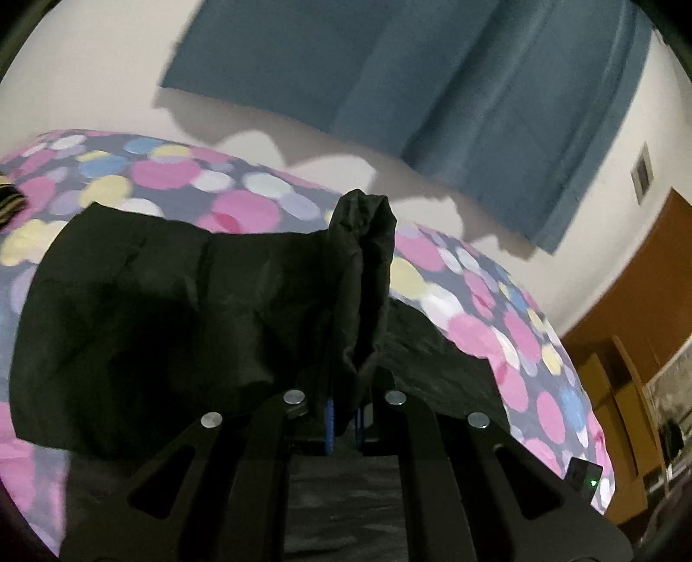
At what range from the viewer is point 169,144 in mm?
478

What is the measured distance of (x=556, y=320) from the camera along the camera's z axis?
5.352ft

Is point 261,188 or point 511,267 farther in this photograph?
point 511,267

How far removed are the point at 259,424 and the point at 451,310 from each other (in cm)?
49.4

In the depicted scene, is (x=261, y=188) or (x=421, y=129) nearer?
(x=261, y=188)

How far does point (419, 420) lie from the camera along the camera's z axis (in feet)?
0.223

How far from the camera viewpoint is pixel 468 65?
452 mm

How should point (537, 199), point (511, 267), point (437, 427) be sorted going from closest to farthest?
point (437, 427) → point (537, 199) → point (511, 267)

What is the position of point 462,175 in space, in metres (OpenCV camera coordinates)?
(0.350, -0.309, 0.696)

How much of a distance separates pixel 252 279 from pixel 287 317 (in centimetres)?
3.4

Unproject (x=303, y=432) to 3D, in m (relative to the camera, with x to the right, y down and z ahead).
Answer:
(-0.012, 0.045, 0.069)

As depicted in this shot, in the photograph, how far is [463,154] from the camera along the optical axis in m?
0.615

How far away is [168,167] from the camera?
1.368 feet

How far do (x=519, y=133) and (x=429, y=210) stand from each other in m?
0.416

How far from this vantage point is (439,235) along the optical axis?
0.717 m

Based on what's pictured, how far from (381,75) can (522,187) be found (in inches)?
22.82

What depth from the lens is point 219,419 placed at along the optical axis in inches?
2.60
